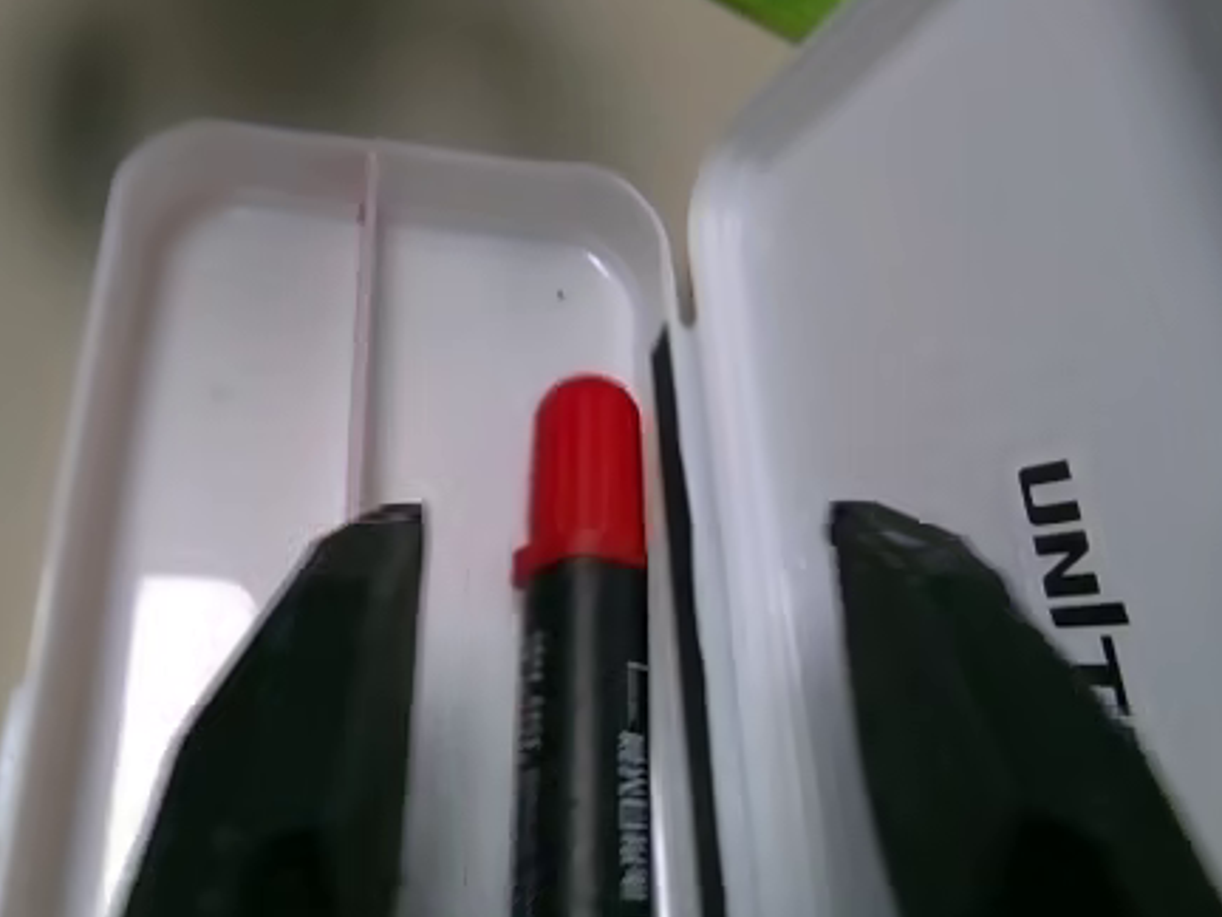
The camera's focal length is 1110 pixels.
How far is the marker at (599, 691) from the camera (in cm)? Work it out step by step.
Physical span ≈ 1.5 cm
Edges: (522, 693), (646, 690)
Span in the image = √((646 − 522)² + (693 − 690)²) = 124 px
Depth = focal length × physical span ÷ span in the image = 1110 × 1.5 ÷ 124 = 13.4 cm
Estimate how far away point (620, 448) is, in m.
0.154
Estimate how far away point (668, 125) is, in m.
0.205
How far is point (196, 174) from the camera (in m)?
0.175
